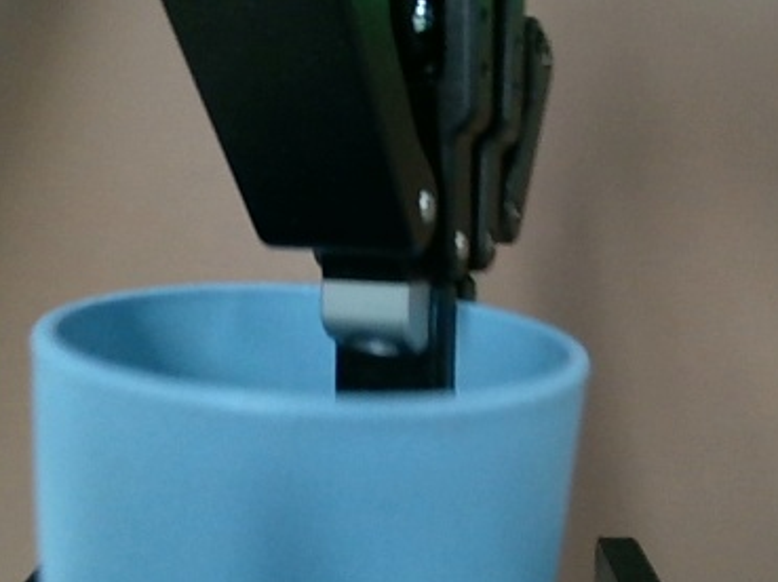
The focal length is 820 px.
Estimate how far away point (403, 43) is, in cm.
15.0
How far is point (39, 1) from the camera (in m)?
0.739
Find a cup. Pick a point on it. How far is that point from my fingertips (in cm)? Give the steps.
Where the fingertips would meet: pixel (358, 552), depth ≈ 16.4 cm
Cup: pixel (283, 559), depth ≈ 10.8 cm
Forward = object depth - fingertip depth = 10.8 - 16.4 = -5.6 cm
Right of the fingertips ≈ -0.6 cm
Down from the fingertips ≈ -2.0 cm
Total distance = √(forward² + right² + down²) = √((-5.6)² + (-0.6)² + (-2.0)²) = 6.0 cm
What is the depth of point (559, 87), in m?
0.651
